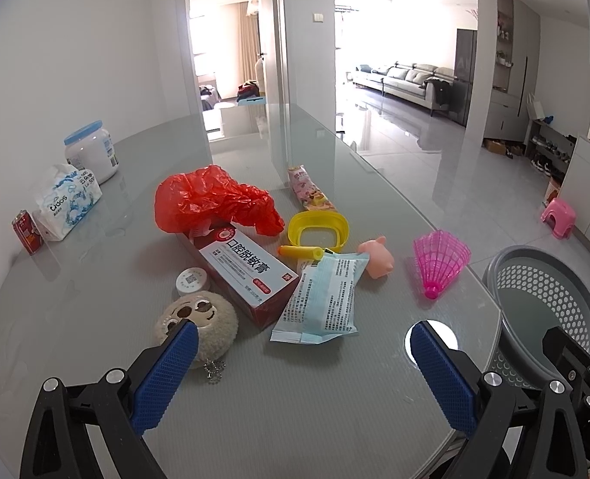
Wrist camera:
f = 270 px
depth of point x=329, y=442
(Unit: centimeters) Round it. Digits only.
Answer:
16
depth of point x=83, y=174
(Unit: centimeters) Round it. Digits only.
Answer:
43
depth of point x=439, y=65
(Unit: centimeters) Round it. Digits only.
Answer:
354
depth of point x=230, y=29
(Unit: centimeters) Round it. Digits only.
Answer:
423
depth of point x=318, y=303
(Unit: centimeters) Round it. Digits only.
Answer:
22
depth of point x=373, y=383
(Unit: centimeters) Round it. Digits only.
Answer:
19
